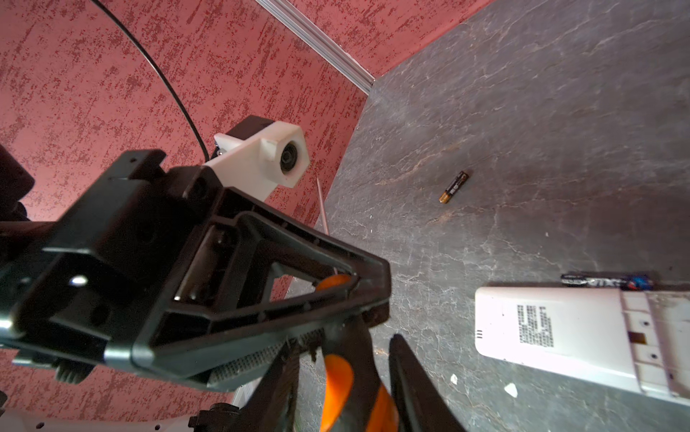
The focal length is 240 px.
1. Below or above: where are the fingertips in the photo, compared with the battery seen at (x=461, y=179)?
Below.
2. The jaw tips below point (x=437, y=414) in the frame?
No.
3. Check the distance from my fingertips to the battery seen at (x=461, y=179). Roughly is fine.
Approx. 11 in.
